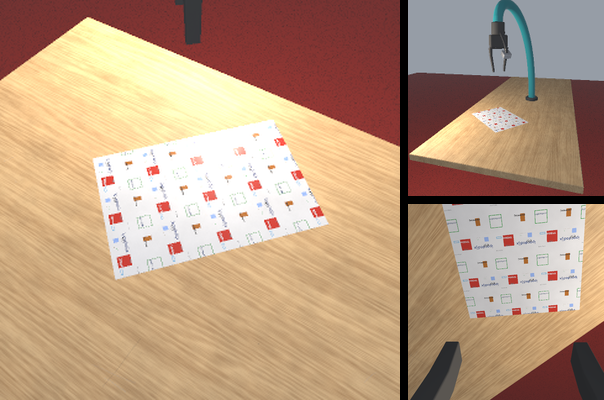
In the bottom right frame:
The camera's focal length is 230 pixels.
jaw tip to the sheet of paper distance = 27.7 cm
